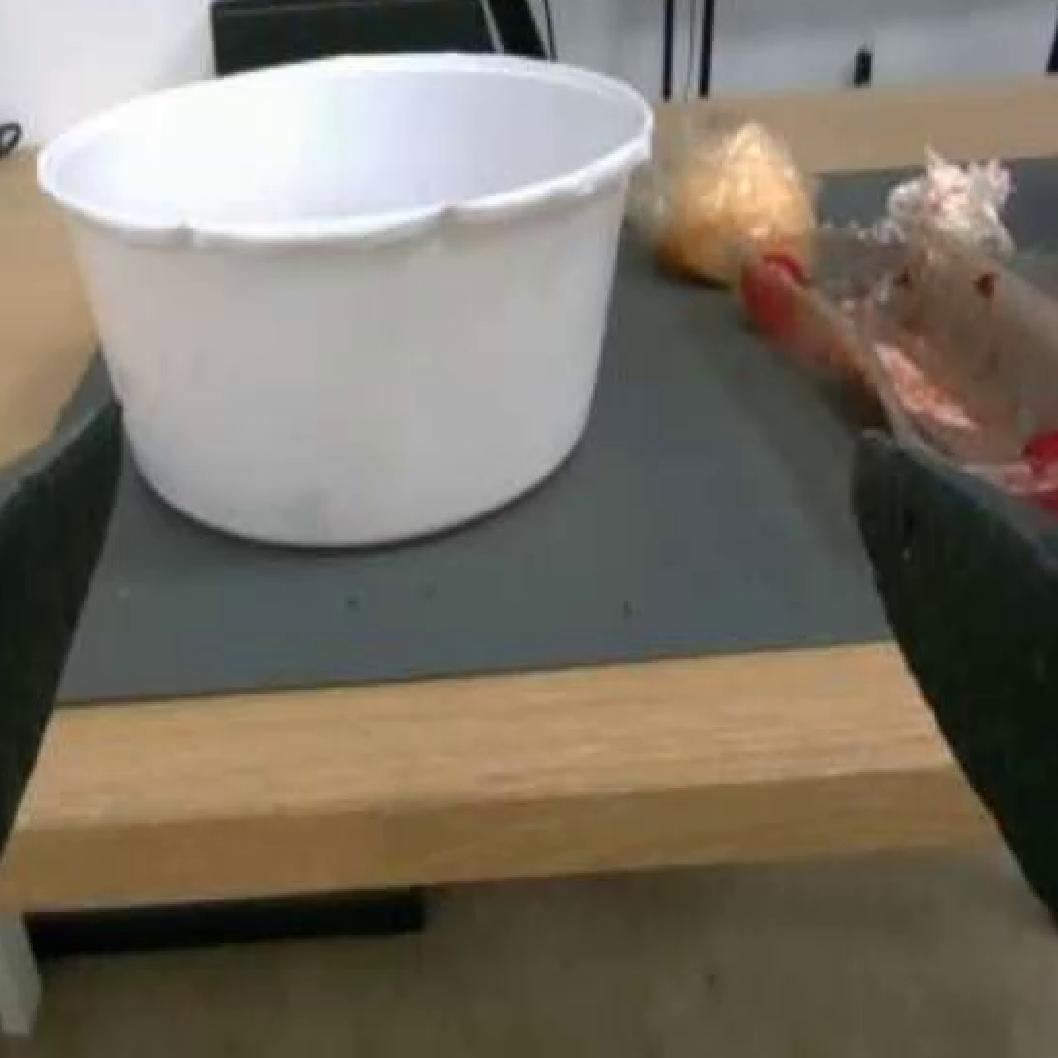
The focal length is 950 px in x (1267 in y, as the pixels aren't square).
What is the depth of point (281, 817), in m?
0.249
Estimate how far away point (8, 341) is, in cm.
50.3
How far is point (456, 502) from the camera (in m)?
0.329
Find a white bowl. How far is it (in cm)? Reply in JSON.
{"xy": [349, 253], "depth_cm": 27.5}
